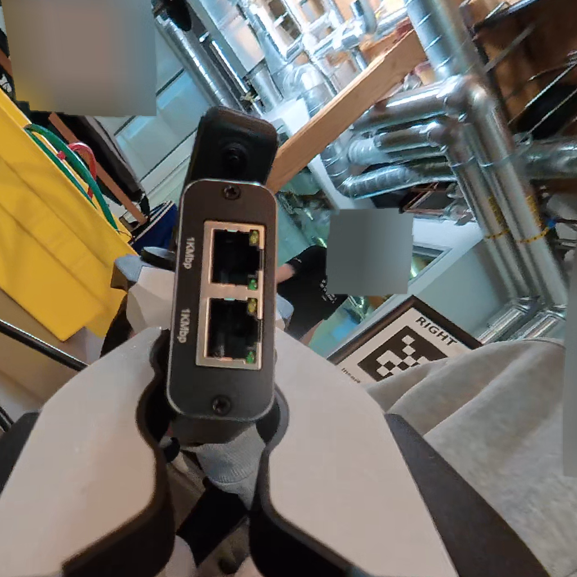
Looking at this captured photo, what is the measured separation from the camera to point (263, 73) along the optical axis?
538.8 cm

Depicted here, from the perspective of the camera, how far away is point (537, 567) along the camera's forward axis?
0.212 feet

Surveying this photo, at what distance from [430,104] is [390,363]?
7.351 ft

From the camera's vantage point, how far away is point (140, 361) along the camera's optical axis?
0.337 feet

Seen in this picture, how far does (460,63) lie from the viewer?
113.10 inches

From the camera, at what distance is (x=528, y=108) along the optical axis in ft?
10.755

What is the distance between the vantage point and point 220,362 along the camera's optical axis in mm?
89

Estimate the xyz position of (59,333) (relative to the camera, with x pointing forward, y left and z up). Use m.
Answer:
(0.367, 0.200, -0.040)

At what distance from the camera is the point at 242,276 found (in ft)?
0.318

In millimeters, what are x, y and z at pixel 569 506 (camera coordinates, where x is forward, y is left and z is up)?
(268, -157, -127)

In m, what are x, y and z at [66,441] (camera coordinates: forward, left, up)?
(0.076, 0.042, -0.029)

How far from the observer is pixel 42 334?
34.9 centimetres

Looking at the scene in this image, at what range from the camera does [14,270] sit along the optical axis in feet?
1.121
